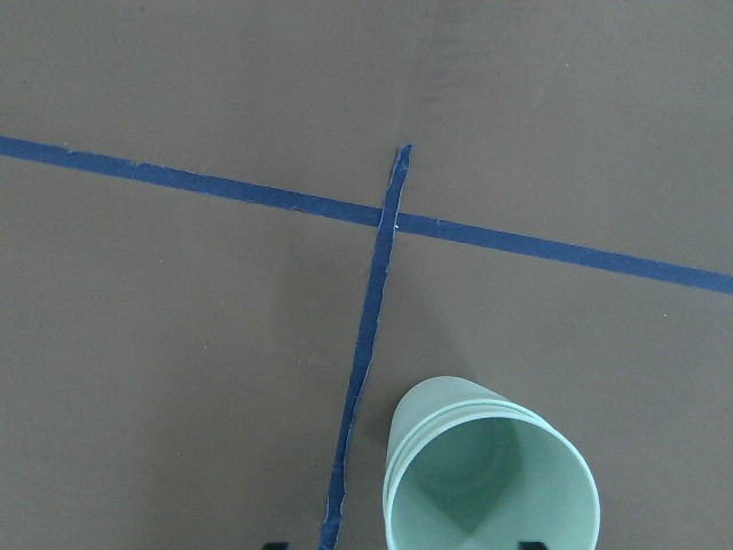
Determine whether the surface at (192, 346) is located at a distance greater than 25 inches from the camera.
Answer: no
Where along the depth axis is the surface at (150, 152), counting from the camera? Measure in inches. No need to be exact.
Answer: 11 inches
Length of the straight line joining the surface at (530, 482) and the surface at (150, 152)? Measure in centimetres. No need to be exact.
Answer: 25 centimetres
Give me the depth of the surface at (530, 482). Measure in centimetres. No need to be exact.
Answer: 25 centimetres
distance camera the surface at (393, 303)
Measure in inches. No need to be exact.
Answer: 11 inches
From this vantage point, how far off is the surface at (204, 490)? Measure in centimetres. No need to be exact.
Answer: 28 centimetres
